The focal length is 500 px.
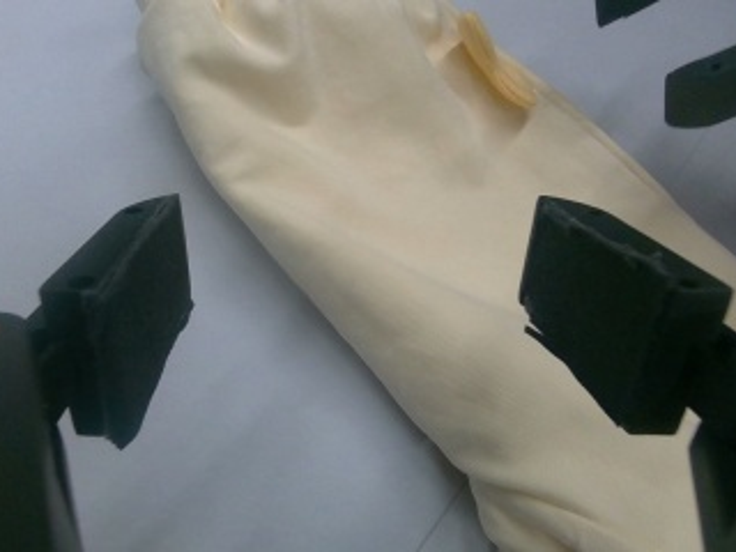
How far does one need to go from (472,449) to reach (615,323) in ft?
0.26

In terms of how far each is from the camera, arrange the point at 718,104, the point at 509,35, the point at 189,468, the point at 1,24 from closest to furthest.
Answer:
1. the point at 189,468
2. the point at 718,104
3. the point at 1,24
4. the point at 509,35

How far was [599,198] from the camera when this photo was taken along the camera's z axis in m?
0.22

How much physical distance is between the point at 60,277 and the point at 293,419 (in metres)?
0.10

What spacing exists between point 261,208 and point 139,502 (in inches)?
3.66

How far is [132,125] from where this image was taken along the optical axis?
0.19 meters

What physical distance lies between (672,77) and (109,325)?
6.99 inches

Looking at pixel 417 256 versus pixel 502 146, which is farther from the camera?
pixel 502 146

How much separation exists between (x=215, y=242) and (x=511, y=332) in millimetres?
107

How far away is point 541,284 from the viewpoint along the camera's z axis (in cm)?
10.5

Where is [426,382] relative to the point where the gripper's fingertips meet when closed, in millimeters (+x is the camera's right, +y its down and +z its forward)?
(22, 37, 44)

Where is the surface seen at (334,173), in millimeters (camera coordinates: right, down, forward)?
(-12, -37, 179)

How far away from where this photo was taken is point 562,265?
0.323 feet

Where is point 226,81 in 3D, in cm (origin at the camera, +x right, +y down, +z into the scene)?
(-4.7, -6.5, 16.2)

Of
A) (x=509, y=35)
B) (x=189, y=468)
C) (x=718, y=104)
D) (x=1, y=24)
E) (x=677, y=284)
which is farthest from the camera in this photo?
(x=509, y=35)

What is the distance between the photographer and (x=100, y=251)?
80 millimetres

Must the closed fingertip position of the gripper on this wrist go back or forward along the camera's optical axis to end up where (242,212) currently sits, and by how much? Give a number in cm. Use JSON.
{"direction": "forward", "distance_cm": 5.0}

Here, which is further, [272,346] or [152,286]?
[272,346]

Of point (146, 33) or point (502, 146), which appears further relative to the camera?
point (502, 146)

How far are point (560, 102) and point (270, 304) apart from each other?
0.508 ft

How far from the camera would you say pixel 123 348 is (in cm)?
7.5

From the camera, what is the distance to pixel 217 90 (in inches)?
6.37

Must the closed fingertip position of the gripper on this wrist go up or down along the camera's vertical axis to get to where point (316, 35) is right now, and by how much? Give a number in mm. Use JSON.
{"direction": "up", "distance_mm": 80}

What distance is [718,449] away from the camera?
0.07 metres

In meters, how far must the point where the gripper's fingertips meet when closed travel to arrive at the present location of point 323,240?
0.05

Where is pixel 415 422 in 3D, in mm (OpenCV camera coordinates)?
(15, 47, 162)

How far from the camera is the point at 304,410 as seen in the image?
162mm
